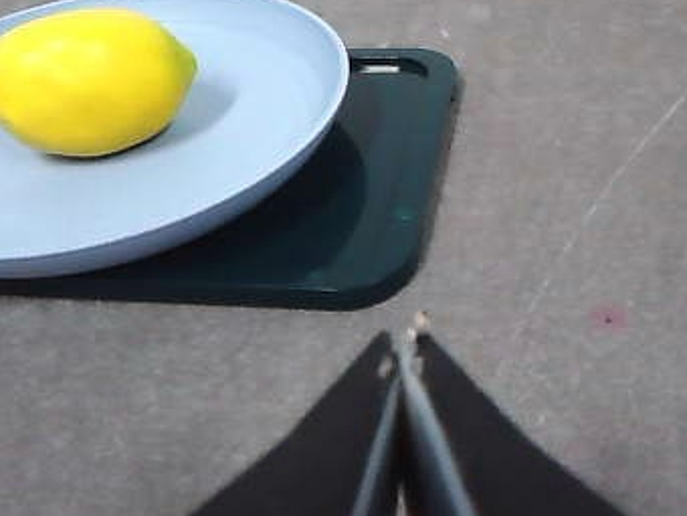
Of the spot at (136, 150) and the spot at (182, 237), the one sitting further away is the spot at (136, 150).
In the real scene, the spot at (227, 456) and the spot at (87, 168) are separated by 5.9in, point to point.
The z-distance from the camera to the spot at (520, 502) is 3.4in.
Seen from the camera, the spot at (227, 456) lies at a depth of 10.3in.
